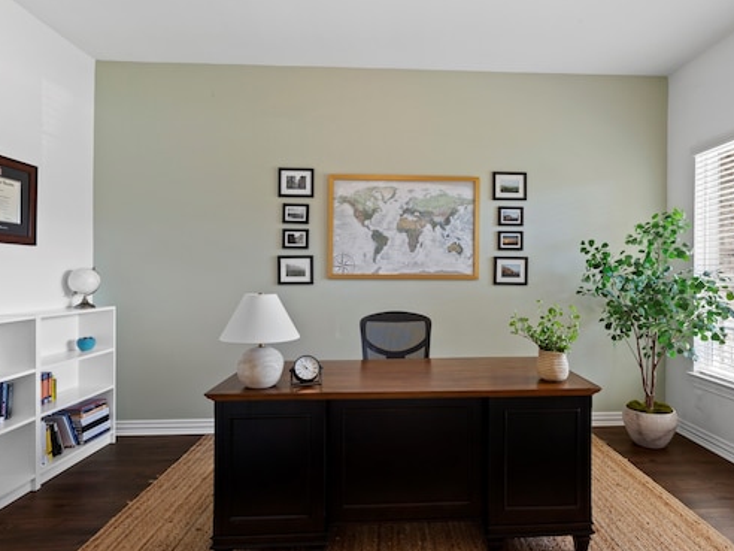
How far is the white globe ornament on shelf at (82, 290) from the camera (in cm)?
328.5
